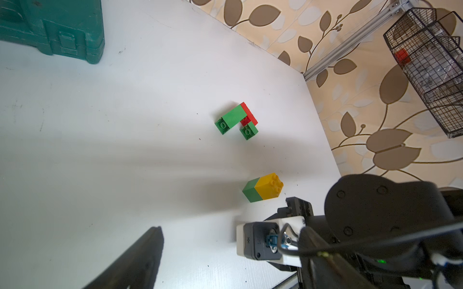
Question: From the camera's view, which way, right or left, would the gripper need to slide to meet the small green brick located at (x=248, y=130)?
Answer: Right

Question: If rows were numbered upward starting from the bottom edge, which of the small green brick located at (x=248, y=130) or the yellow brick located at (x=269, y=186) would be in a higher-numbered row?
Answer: The small green brick

